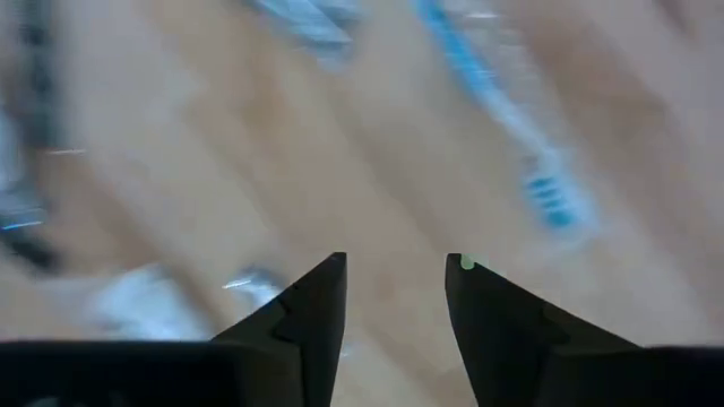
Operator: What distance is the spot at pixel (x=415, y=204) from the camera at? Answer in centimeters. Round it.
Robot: 19 centimeters
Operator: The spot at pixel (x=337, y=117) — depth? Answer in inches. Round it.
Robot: 7 inches
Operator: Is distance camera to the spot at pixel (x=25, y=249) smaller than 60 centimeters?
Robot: Yes
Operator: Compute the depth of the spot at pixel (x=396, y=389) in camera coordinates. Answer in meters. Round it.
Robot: 0.23 meters
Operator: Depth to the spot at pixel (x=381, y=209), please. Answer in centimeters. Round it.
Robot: 20 centimeters
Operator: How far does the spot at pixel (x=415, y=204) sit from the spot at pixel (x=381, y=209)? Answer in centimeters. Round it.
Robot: 2 centimeters
